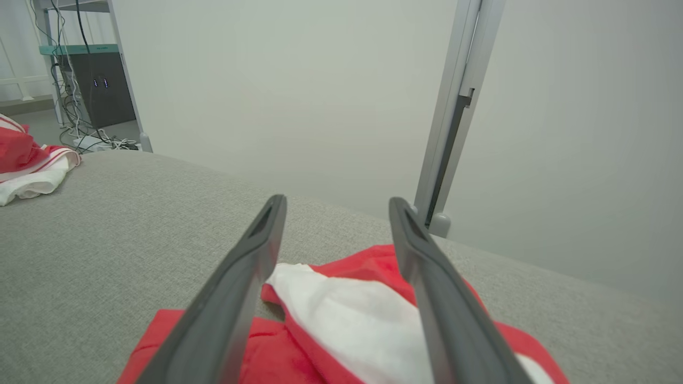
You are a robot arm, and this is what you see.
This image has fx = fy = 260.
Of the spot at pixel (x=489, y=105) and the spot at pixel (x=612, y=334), the spot at pixel (x=489, y=105) is higher.
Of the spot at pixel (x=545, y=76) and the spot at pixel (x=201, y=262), the spot at pixel (x=545, y=76) is higher.
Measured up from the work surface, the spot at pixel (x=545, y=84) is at 17.5 cm.
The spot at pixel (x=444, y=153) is 3.0 cm above the work surface.
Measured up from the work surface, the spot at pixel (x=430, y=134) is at 6.4 cm.
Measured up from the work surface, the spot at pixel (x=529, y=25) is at 25.2 cm.
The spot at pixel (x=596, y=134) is 11.2 cm above the work surface.
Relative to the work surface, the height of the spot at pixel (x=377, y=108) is 9.8 cm.
